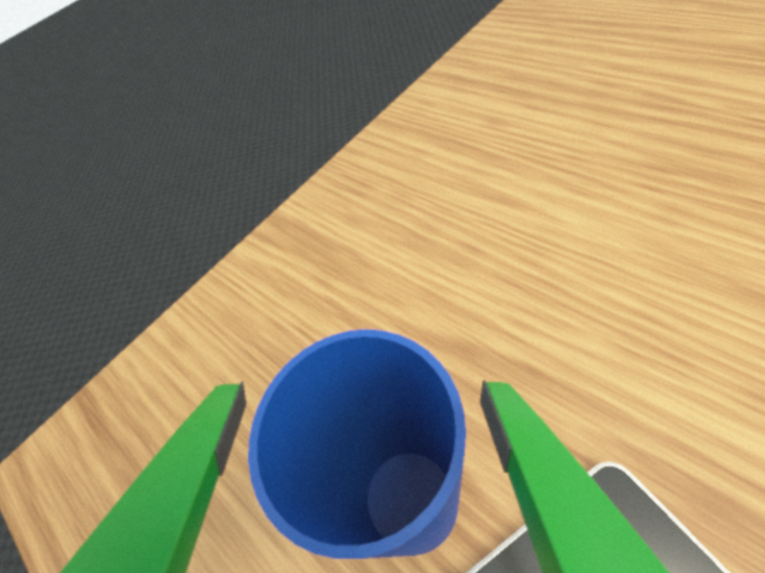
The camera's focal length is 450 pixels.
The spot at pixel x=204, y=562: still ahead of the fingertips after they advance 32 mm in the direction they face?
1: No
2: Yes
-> 2: Yes
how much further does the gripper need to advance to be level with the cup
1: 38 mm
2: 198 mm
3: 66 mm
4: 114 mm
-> 3: 66 mm
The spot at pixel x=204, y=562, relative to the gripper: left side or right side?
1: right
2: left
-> 2: left
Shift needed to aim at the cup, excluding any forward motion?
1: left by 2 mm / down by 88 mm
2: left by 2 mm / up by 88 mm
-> 1: left by 2 mm / down by 88 mm
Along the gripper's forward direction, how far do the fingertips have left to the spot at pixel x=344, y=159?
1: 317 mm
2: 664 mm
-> 1: 317 mm
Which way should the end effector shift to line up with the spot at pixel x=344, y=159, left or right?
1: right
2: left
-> 2: left
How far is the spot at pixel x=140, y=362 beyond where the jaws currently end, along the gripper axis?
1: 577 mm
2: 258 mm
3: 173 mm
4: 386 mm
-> 3: 173 mm
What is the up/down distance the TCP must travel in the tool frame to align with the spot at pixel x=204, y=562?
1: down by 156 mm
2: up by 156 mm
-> 1: down by 156 mm
